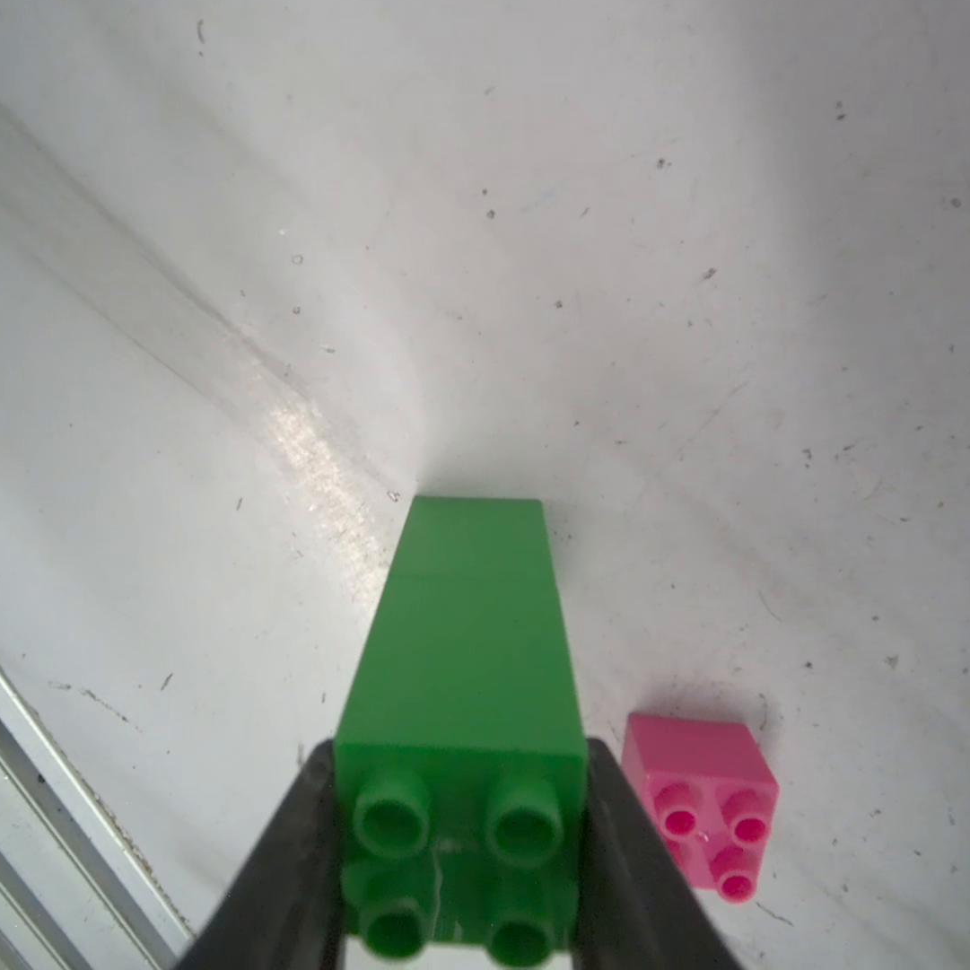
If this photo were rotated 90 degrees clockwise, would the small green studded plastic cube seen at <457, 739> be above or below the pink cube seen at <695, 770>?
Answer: above
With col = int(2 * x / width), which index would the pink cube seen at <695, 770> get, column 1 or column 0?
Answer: column 1
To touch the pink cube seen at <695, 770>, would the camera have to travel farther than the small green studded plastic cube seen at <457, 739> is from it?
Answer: yes
